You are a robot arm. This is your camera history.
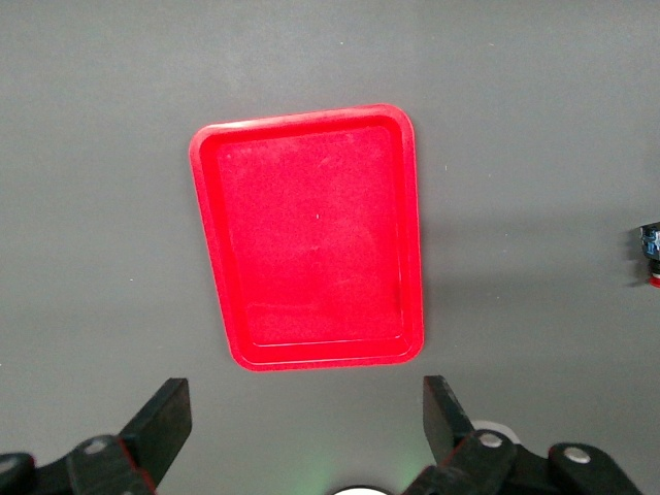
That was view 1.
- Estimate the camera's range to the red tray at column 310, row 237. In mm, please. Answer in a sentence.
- The red tray at column 310, row 237 sits about 519 mm away.
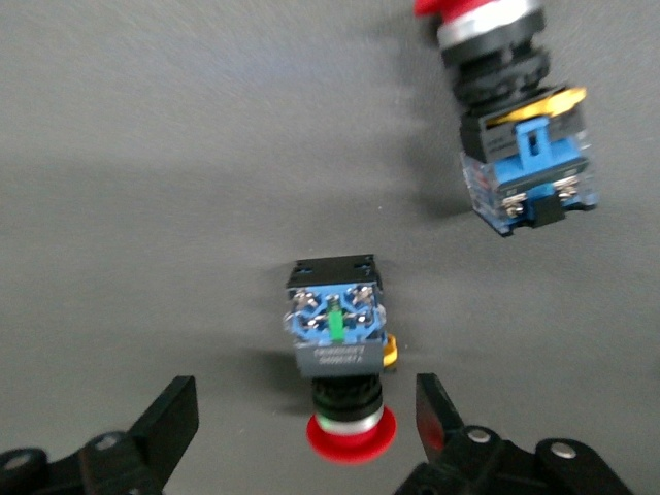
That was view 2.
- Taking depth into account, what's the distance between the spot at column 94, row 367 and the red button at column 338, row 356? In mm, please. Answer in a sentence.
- It comes to 126 mm.
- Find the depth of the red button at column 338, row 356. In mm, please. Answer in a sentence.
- The depth is 150 mm.
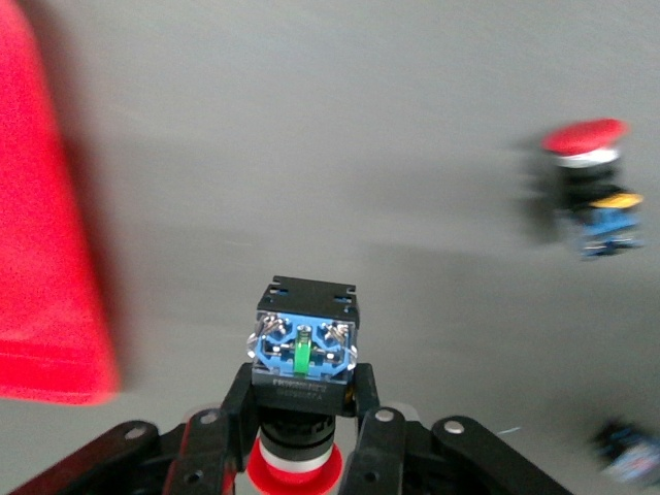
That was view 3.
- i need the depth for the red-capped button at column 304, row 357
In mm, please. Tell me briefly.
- Roughly 129 mm.
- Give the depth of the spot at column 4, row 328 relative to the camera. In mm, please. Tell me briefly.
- Depth: 366 mm.
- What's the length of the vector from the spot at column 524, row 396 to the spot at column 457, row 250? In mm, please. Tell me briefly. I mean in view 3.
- ~146 mm
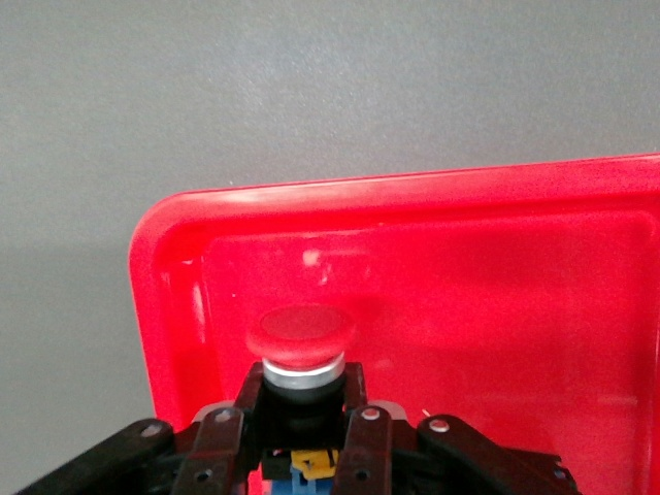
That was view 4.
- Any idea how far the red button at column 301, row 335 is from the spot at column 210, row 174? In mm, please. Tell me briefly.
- About 106 mm.
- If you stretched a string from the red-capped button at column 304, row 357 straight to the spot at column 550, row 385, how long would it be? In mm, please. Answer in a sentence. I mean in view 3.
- It comes to 276 mm.
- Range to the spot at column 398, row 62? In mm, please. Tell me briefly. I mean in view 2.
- About 140 mm.
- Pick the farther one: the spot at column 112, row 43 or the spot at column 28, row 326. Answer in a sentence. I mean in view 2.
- The spot at column 28, row 326 is more distant.
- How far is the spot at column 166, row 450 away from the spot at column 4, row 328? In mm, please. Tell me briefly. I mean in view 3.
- 363 mm or so.
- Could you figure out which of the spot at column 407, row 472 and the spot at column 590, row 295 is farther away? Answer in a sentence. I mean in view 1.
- The spot at column 407, row 472 is the more distant one.
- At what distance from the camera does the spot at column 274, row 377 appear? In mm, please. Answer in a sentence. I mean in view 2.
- That's 188 mm.
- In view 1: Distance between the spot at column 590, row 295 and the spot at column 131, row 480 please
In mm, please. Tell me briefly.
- About 578 mm, straight-line.
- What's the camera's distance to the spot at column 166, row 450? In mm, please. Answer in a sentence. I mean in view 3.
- It's roughly 110 mm from the lens.
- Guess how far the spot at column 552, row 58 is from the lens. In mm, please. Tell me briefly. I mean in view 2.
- Roughly 137 mm from the viewpoint.
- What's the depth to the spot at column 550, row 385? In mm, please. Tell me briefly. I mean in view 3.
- 320 mm.
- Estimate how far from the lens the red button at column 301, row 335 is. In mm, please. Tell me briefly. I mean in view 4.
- Somewhere near 134 mm.
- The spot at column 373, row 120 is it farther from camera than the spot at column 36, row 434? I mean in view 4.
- no
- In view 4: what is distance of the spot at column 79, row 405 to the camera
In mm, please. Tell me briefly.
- 241 mm.
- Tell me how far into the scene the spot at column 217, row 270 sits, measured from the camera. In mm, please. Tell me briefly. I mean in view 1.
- Close to 525 mm.
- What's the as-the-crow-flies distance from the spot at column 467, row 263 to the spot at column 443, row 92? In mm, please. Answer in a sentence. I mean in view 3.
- It's about 118 mm.
